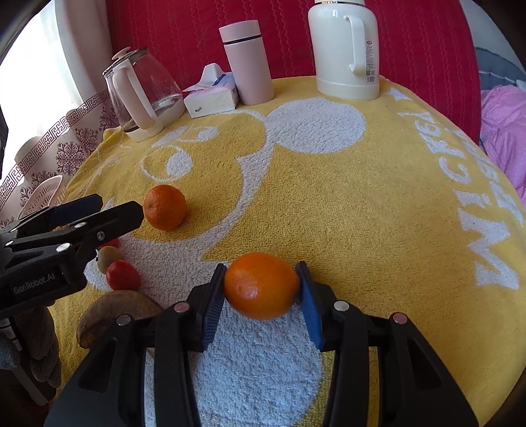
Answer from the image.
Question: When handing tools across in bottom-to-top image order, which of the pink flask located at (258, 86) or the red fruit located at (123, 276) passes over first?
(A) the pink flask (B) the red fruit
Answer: B

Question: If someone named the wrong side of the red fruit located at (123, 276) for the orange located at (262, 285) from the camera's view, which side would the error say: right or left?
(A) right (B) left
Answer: B

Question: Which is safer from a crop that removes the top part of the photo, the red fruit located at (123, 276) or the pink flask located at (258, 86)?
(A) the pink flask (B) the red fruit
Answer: B

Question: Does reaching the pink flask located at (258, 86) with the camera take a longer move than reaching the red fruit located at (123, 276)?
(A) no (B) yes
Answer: B

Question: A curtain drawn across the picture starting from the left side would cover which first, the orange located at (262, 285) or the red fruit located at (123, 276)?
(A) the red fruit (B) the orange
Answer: A

